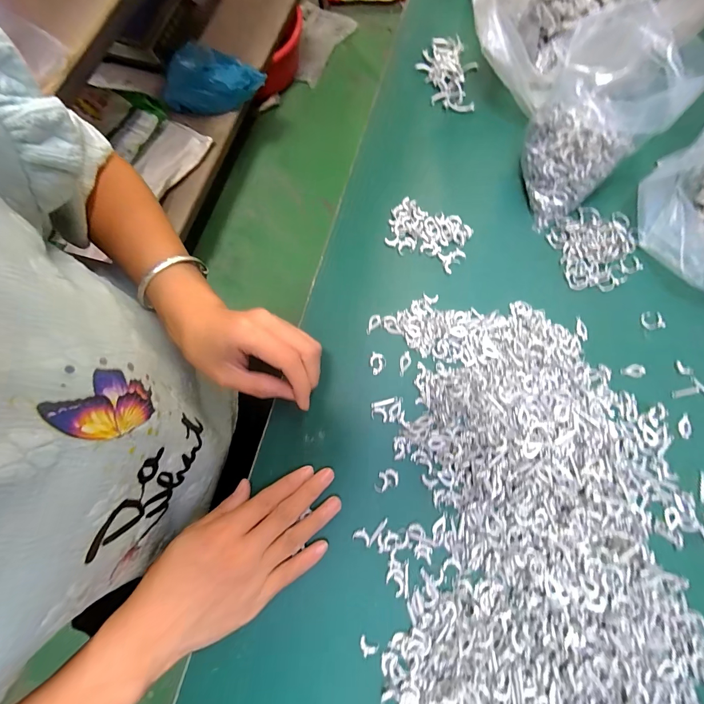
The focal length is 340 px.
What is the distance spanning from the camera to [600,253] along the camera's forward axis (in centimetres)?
30.7

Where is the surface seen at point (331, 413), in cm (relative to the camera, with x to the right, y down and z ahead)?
(-1.7, 5.3, 29.2)

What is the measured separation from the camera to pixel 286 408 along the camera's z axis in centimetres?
29.4

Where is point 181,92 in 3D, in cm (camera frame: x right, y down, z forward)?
(-49.1, -75.3, 97.3)

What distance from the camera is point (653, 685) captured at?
236 mm

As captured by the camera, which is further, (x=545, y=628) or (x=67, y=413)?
(x=545, y=628)

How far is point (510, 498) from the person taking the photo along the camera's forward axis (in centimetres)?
26.0

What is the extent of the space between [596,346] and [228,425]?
0.355 metres

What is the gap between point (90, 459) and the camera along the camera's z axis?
0.177m

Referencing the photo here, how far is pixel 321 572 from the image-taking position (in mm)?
261

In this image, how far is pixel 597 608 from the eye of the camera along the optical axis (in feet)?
0.791

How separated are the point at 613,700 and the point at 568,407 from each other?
0.195 meters

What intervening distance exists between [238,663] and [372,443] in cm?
17.7

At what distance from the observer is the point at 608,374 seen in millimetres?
290

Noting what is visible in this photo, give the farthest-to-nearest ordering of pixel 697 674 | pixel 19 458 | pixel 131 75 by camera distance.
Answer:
pixel 131 75 > pixel 697 674 > pixel 19 458

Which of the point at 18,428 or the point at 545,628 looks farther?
the point at 545,628

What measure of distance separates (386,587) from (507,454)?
138 mm

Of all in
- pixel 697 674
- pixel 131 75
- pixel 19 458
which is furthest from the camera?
pixel 131 75

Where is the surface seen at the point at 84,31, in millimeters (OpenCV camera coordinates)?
(-616, -742, 781)

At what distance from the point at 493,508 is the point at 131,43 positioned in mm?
1479

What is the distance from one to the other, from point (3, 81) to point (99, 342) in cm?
14.5

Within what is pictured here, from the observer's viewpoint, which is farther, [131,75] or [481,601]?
[131,75]

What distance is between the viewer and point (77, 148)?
208 millimetres
